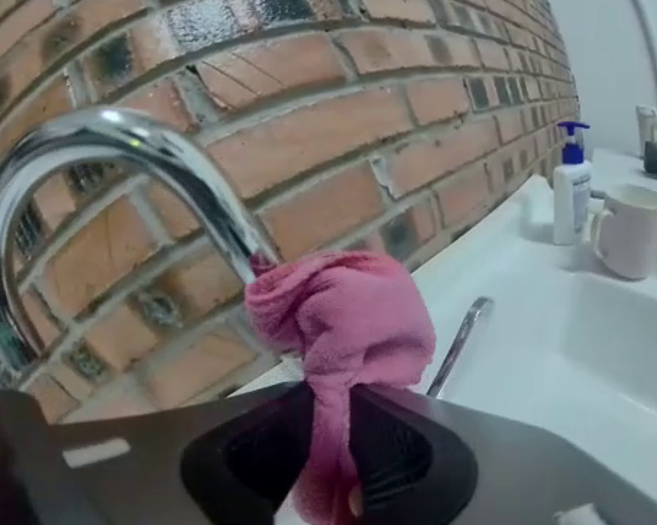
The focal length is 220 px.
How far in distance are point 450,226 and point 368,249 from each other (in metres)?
0.125

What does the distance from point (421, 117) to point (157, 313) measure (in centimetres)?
29.9

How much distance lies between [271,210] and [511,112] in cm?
40.9

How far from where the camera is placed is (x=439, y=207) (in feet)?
0.761

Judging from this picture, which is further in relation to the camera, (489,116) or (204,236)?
(489,116)

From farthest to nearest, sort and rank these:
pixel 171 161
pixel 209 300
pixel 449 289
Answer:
1. pixel 449 289
2. pixel 209 300
3. pixel 171 161

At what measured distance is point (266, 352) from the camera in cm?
18.8

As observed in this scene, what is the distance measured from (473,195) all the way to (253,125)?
0.270 metres

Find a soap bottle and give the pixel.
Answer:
[572,190]

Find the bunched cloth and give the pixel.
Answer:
(343,321)

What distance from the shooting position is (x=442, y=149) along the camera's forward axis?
0.215 metres

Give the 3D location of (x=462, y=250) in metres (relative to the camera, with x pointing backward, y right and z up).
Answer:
(-0.246, 0.166, 0.016)

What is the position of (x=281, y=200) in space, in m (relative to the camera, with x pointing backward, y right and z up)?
(-0.163, -0.036, 0.048)

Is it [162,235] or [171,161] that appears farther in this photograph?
[162,235]

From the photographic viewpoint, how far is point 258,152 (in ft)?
0.484

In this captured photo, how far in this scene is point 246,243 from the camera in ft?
0.300

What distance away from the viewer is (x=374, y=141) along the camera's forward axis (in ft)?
0.594

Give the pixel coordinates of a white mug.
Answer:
[630, 236]

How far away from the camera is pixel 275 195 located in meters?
0.161

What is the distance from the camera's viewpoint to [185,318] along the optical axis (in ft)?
0.502
